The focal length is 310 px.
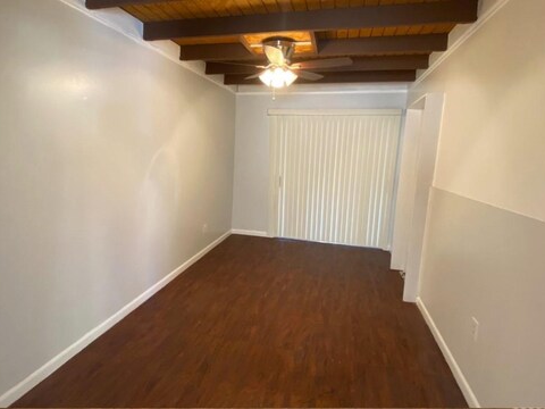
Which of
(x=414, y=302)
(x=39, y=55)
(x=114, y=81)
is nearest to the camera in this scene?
(x=39, y=55)

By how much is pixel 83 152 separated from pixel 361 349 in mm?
2393

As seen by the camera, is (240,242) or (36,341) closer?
(36,341)

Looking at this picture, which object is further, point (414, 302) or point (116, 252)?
point (414, 302)

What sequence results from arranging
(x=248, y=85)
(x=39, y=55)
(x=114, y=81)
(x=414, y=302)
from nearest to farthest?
(x=39, y=55) < (x=114, y=81) < (x=414, y=302) < (x=248, y=85)

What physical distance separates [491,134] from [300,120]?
311cm

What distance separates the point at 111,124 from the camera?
228 centimetres

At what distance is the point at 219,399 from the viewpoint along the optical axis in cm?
181

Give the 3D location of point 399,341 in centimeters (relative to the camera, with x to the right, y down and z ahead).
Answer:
(99, 107, 244)

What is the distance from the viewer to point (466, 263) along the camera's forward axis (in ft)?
6.63

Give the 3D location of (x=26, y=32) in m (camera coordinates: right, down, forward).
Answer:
(-1.29, -0.90, 1.62)

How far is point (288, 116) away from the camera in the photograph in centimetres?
467

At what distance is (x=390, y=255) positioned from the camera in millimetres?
4456

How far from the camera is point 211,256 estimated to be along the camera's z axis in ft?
13.6

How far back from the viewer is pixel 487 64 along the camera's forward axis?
72.8 inches

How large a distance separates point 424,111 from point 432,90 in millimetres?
373

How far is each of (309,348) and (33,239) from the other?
1.93 meters

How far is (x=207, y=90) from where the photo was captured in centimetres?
377

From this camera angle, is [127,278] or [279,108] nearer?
[127,278]

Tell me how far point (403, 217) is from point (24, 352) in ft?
12.1

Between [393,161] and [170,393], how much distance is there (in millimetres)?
3847

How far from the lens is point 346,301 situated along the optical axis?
306cm

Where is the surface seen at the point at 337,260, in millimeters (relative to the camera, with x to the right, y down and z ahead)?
(872, 752, 4170)
